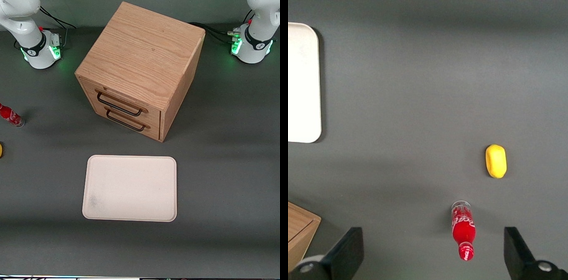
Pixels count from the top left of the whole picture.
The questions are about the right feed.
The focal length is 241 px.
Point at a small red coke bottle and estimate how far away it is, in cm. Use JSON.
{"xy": [463, 231], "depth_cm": 49.5}
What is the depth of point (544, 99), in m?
0.571
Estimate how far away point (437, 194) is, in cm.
62.0
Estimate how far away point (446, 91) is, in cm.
56.4
